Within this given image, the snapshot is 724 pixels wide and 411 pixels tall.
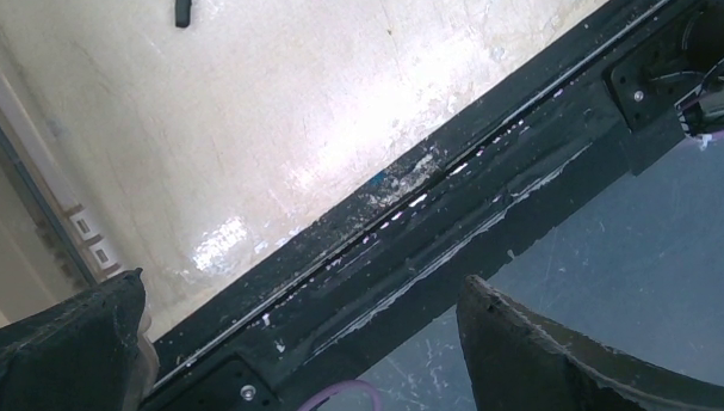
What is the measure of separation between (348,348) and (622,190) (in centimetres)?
30.7

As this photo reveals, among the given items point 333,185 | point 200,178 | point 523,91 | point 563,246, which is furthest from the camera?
point 563,246

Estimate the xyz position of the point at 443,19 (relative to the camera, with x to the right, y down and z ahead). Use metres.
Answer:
(0.065, -0.151, 0.419)

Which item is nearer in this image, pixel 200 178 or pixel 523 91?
pixel 200 178

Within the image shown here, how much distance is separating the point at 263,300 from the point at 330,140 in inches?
5.91

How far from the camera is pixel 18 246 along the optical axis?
23.9 cm

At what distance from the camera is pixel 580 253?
52.3 cm

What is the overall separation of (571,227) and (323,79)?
284 mm

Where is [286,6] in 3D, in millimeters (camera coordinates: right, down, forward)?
(-57, -149, 378)

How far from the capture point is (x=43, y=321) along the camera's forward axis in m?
0.10

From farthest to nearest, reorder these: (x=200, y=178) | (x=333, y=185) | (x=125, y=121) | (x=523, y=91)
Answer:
1. (x=523, y=91)
2. (x=333, y=185)
3. (x=200, y=178)
4. (x=125, y=121)

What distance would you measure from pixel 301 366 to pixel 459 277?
16.7cm

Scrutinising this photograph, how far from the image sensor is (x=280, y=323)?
449 millimetres

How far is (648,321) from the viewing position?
579mm

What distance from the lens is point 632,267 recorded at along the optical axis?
1.802 ft

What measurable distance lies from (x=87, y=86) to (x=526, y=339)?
0.36m

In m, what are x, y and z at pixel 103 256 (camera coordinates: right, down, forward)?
(-0.146, 0.029, 0.279)

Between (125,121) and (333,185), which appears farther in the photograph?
(333,185)

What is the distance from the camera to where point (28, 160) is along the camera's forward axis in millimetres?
256

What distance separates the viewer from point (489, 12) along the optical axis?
43.0 cm

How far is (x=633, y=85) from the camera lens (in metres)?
0.48

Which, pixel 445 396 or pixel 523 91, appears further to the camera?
pixel 445 396

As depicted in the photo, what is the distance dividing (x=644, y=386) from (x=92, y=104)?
378mm
